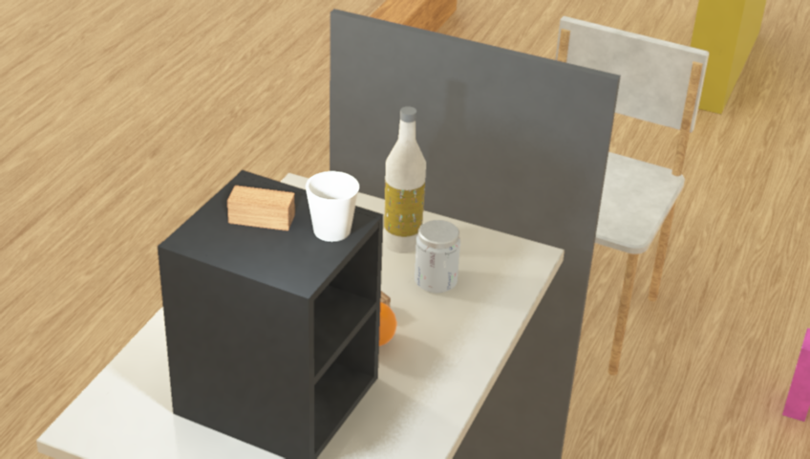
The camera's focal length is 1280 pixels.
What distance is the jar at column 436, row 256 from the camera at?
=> 2.36 m.
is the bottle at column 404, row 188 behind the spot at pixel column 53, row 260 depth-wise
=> no
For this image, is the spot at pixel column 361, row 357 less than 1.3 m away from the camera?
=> no
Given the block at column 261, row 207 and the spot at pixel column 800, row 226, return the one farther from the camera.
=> Farther: the spot at pixel column 800, row 226
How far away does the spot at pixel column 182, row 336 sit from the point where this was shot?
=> It's about 2.01 m away.
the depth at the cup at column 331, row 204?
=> Depth: 1.90 m.
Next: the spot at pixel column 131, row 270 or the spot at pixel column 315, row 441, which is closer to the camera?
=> Closer: the spot at pixel column 315, row 441
